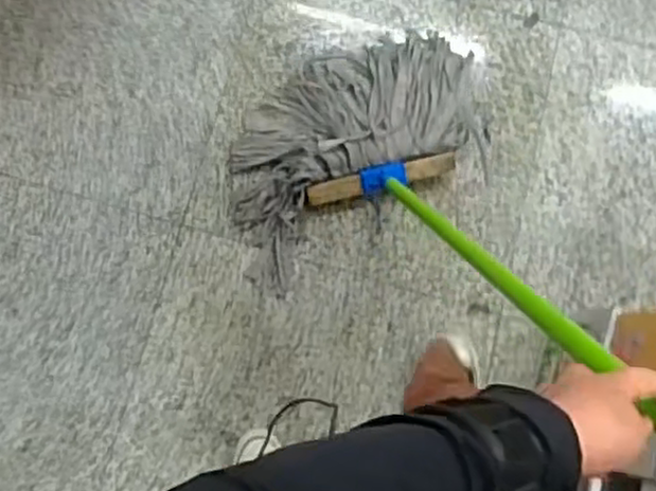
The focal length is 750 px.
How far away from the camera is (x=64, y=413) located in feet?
4.369

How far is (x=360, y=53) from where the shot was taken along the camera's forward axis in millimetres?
1465

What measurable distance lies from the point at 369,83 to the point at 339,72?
0.062m

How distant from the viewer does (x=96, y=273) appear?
4.507 feet

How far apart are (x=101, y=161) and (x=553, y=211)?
87.0 centimetres

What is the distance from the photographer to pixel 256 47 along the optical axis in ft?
4.806

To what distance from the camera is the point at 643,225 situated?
148.7 cm

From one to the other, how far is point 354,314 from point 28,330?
60.5 cm

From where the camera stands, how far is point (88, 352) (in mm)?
1357

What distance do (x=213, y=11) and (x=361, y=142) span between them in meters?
0.409

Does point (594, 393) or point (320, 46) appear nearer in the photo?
point (594, 393)

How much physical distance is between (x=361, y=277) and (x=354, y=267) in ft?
0.077

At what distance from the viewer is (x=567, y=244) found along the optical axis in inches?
57.71

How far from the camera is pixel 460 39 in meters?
1.507

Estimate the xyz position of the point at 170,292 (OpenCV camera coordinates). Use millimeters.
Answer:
(-299, 85, 1383)

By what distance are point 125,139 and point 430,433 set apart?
1167 millimetres

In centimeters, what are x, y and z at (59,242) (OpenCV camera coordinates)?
(-51.4, -0.6, 137.9)

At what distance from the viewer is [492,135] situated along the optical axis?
148.4cm

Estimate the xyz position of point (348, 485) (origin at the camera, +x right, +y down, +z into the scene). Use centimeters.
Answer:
(0.7, 10.4, 34.4)
